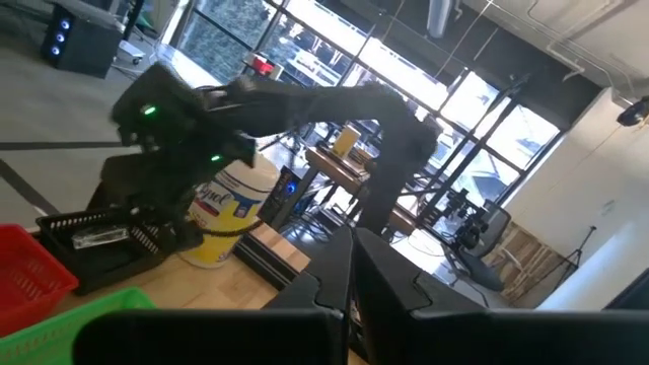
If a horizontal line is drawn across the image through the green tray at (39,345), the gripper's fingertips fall above it.
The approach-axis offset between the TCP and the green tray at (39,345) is 14.2 centimetres.
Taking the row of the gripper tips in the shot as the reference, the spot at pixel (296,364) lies below it.
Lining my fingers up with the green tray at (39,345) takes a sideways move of 28.4 centimetres to the left.
